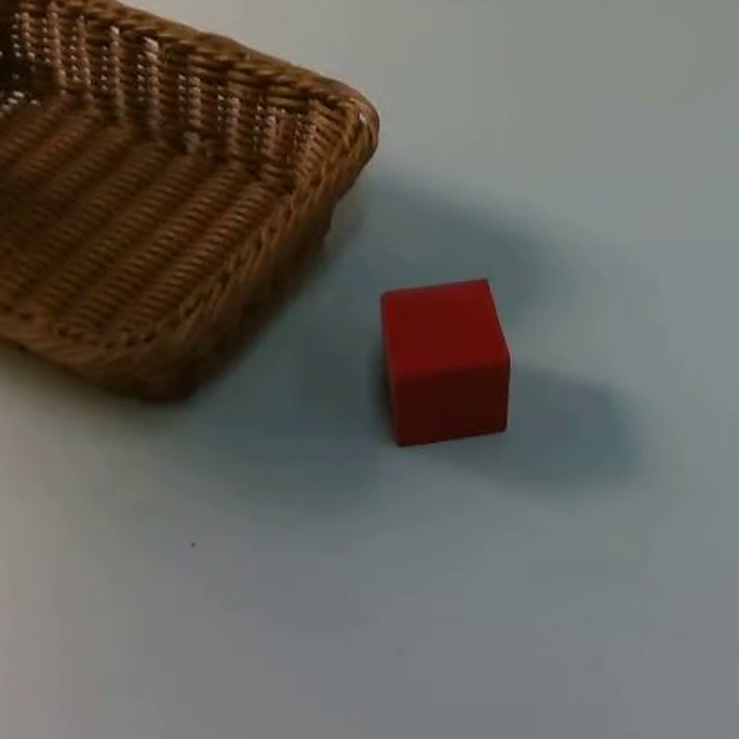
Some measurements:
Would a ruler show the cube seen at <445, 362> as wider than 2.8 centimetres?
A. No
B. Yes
B. Yes
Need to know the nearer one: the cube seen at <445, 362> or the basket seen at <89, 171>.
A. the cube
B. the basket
A. the cube
